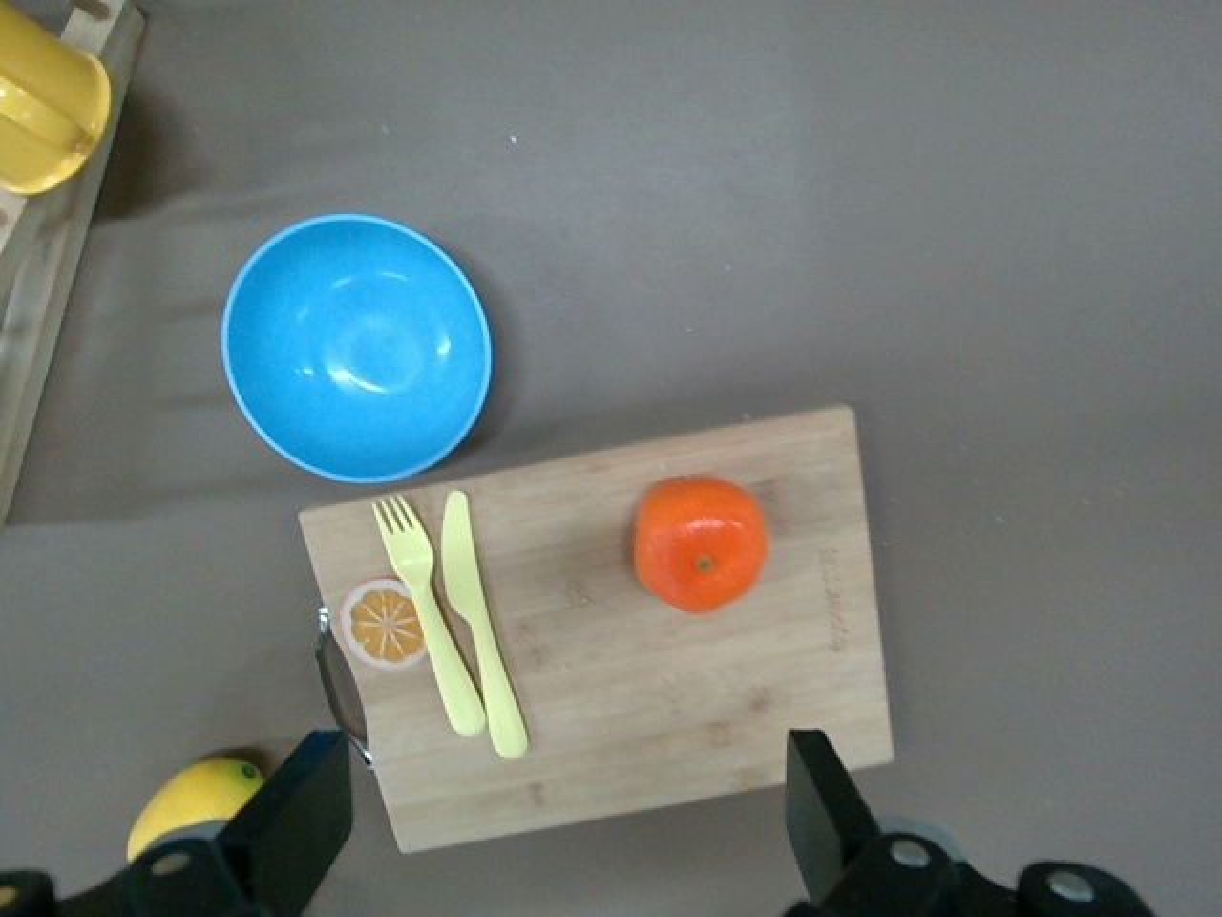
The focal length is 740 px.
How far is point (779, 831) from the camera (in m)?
0.501
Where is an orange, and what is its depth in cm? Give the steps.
Pixel: (701, 545)
Edges: (700, 476), (700, 614)
Size in the image = 614 - 476 = 138 px
Physical size ≈ 7.4 cm
Distance = focal length * physical size / size in the image = 740 * 7.4 / 138 = 39.7 cm
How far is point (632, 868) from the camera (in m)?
0.503
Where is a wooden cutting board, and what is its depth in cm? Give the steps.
Pixel: (611, 709)
Edges: (358, 681), (873, 582)
Size in the image = sqrt((873 - 358)^2 + (681 - 582)^2) = 524 px
Physical size ≈ 32.2 cm
Distance = focal length * physical size / size in the image = 740 * 32.2 / 524 = 45.5 cm
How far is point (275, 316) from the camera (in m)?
0.385
